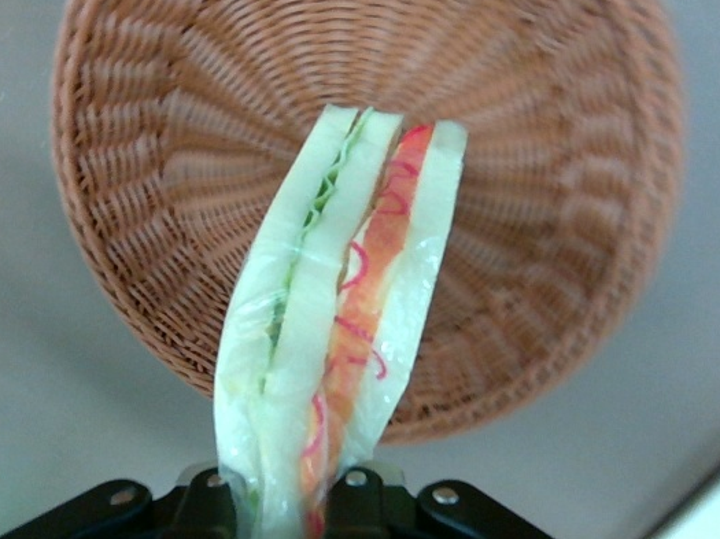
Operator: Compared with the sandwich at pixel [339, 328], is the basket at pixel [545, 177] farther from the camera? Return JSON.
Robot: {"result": true}
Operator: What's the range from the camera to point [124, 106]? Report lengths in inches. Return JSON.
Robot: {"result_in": 10.8}
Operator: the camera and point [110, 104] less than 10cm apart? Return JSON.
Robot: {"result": false}
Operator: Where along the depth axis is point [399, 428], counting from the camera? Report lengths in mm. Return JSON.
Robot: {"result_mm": 286}
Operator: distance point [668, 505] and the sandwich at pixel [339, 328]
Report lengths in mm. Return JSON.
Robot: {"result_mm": 311}
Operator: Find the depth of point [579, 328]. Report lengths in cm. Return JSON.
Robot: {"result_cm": 24.9}
